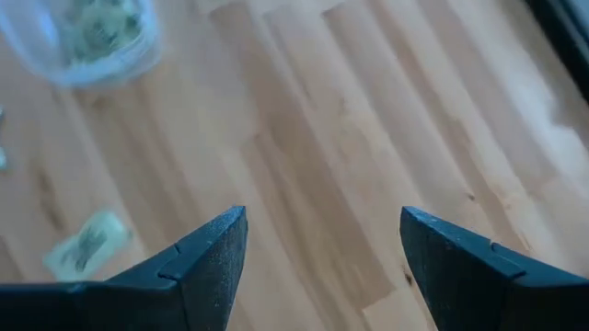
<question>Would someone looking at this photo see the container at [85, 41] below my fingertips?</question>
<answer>No.</answer>
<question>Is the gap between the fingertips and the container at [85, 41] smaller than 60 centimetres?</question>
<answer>Yes.</answer>
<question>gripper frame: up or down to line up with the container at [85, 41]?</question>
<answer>Up.</answer>
